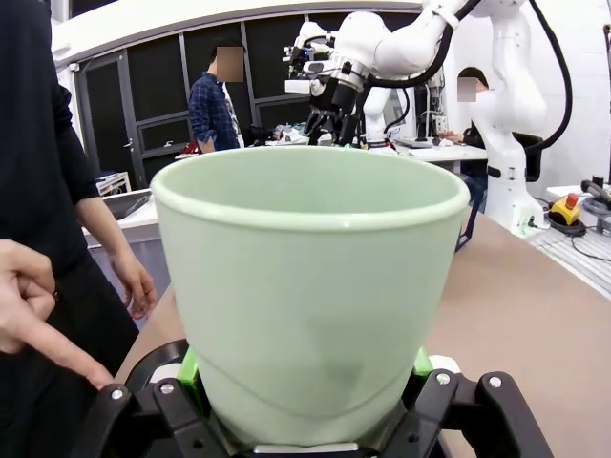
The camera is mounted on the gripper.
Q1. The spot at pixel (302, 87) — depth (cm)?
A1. Roughly 61.6 cm from the viewpoint.

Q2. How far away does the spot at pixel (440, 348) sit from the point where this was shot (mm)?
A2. The spot at pixel (440, 348) sits about 304 mm away.

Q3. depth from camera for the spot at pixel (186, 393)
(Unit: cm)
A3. Its depth is about 9.5 cm.

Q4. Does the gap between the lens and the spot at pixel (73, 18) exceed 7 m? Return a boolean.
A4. false

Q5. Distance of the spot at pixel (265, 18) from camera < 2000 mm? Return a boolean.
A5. false

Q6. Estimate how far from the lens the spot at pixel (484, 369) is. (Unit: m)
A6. Estimated at 0.265 m.

